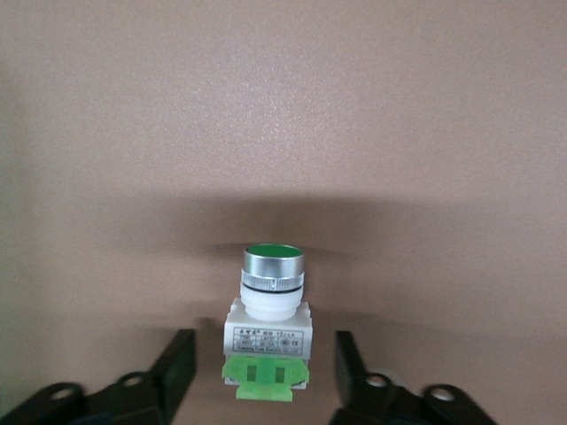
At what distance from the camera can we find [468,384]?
0.178m

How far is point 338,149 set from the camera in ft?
0.522

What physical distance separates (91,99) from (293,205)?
0.104 metres

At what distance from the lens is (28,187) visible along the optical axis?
0.524 feet

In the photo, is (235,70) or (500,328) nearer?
(235,70)

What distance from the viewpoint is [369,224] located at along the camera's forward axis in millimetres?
165

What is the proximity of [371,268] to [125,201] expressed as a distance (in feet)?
0.401

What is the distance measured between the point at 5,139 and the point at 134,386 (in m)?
0.129

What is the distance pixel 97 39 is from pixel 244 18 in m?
0.066

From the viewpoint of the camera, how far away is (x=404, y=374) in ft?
0.579

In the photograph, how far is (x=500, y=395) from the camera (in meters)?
0.179

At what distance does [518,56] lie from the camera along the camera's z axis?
0.154 meters

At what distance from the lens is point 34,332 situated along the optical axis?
17.0cm

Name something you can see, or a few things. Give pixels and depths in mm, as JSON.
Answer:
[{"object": "green button", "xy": [266, 341], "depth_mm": 148}]

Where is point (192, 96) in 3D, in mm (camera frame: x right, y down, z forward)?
(-42, -54, 155)

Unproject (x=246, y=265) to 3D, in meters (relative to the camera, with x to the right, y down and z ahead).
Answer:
(-0.017, 0.021, 0.146)
